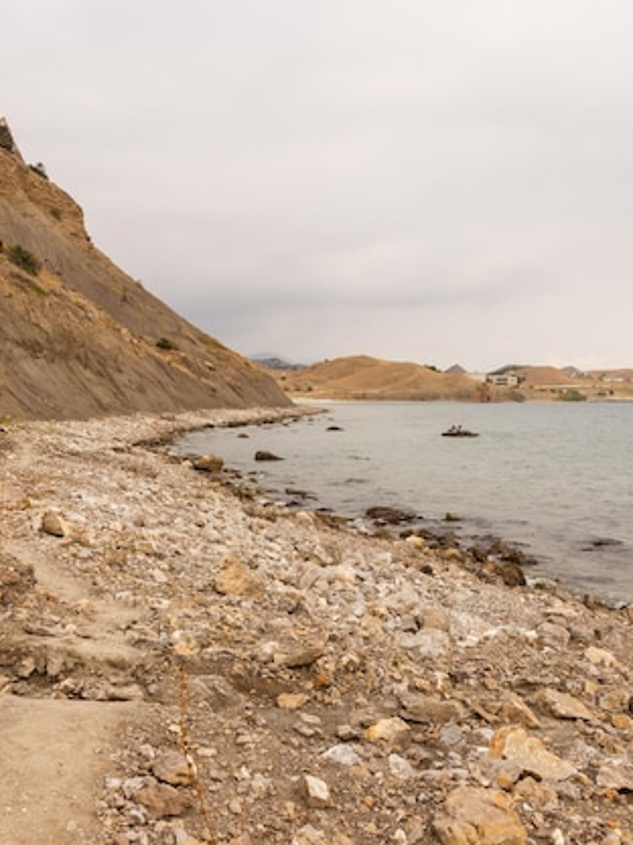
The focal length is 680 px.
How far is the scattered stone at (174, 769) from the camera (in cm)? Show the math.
Endpoints: (150, 770), (194, 770)
Actual size ≈ 36.2 cm
Size in pixels = 194 - 150 = 44 px
Distance from the camera = focal length * actual size / size in pixels = 680 * 36.2 / 44 = 559.5 cm
